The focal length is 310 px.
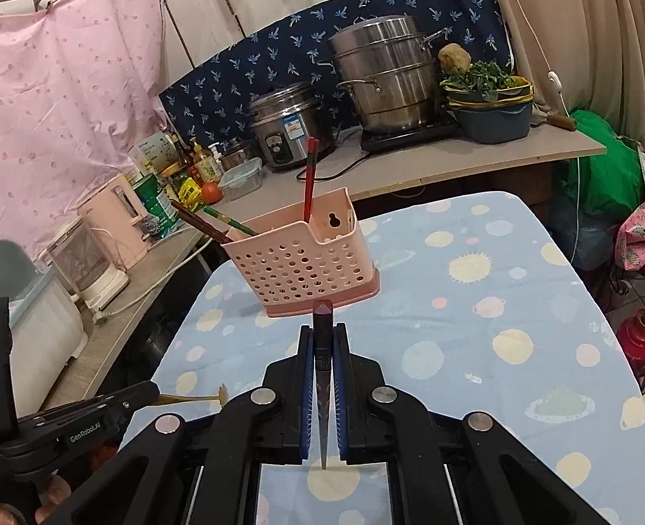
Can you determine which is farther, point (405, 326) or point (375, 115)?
point (375, 115)

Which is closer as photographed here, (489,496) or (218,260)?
(489,496)

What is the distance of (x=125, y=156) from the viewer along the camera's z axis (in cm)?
101.6

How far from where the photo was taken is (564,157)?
497mm

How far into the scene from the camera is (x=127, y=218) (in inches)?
29.60

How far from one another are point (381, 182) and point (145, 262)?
25.30 inches

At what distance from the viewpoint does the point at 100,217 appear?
2.236 ft

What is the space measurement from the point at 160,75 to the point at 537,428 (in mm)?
1655

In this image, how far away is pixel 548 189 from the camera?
26.18 inches

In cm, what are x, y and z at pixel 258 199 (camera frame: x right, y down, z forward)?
(-18.1, -17.9, 85.7)

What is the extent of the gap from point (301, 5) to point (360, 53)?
0.589 m

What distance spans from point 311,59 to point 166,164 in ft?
2.415

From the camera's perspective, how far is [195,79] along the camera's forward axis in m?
1.058

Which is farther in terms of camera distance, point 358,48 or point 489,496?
point 358,48

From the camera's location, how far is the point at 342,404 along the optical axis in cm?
7.7

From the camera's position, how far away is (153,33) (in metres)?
0.929

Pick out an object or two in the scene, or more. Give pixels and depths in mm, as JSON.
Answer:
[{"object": "dark maroon chopstick", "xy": [323, 338], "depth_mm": 114}]

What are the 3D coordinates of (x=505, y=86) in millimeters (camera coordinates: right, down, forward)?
(415, -398, 525)
